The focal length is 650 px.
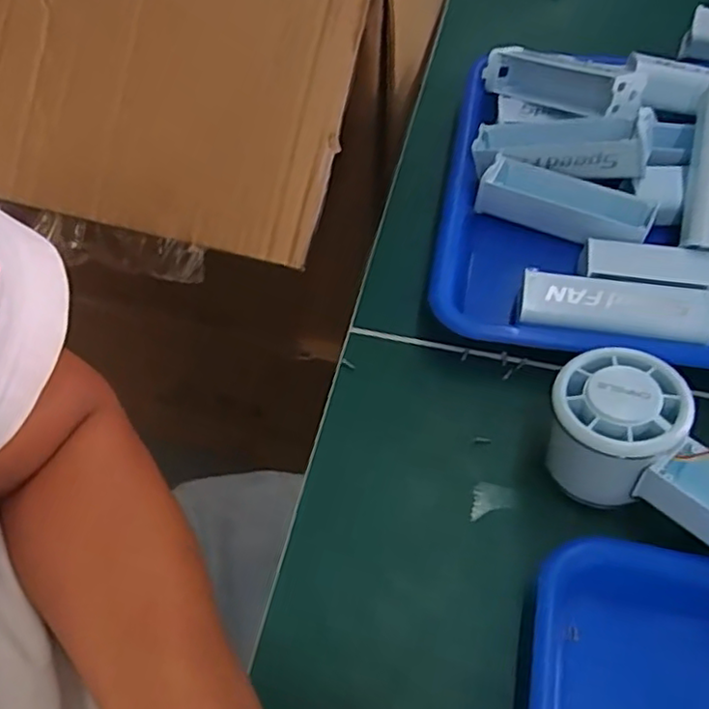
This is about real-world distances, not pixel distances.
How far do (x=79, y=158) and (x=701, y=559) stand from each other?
417 millimetres

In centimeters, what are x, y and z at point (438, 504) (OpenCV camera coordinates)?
(4.3, 7.8, 33.5)

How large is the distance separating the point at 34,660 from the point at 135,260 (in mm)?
246

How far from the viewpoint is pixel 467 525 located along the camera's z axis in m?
0.33

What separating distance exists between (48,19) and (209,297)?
15.12 inches

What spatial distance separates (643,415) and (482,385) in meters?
0.10

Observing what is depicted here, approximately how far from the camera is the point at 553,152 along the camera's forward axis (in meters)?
0.41

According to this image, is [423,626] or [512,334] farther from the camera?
[512,334]

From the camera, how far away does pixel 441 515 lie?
13.05 inches

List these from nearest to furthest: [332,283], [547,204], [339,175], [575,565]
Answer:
[575,565]
[547,204]
[339,175]
[332,283]

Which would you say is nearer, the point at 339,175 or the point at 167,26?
the point at 167,26

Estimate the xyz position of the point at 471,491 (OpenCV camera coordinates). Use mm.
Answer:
(60, 71, 337)

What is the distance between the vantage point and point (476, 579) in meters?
0.31

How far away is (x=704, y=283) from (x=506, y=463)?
15.0cm

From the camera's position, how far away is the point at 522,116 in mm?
447

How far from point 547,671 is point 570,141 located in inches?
11.63

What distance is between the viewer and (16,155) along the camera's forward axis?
0.43 m

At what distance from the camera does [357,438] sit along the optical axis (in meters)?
0.35

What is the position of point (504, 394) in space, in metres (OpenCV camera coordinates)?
(0.083, 0.023, 0.367)

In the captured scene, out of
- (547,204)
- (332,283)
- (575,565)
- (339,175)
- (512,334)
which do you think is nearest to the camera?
(575,565)

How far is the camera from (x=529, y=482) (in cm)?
33.6

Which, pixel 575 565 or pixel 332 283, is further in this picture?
pixel 332 283

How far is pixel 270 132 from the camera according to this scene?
42.4cm
